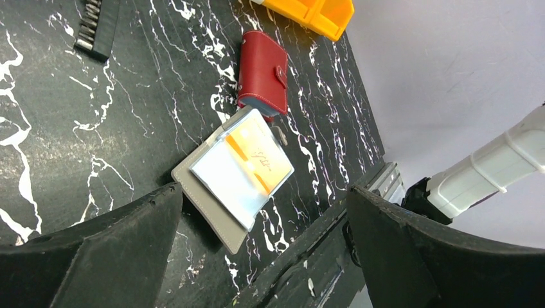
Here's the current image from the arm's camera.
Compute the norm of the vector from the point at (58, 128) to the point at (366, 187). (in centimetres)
I'd say 55.5 cm.

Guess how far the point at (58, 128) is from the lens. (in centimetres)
About 20.3 cm.

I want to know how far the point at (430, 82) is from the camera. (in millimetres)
It's roughly 666 mm from the lens.

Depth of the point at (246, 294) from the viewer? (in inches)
Maybe 11.9 in.

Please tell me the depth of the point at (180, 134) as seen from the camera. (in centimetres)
28.2 cm or so.

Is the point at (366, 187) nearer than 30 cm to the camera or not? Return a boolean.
false

